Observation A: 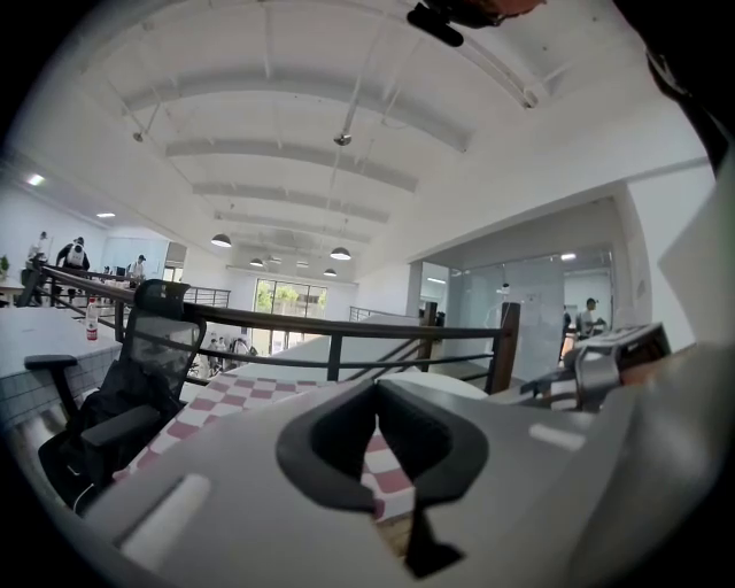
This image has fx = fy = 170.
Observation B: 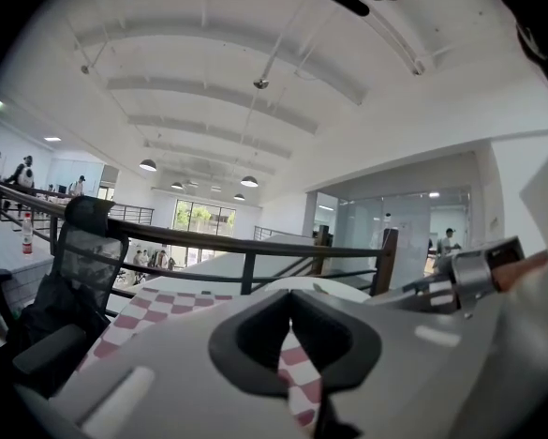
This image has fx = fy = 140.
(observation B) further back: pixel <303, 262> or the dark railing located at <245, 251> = Pixel <303, 262>.
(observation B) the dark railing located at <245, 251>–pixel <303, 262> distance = 2.14 m.
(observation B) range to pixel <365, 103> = 1.73 m.
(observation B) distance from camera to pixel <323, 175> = 2.77 m.
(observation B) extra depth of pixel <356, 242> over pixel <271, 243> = 3.11 m.
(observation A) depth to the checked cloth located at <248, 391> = 0.53 m.
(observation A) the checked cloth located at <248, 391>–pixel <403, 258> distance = 3.54 m.
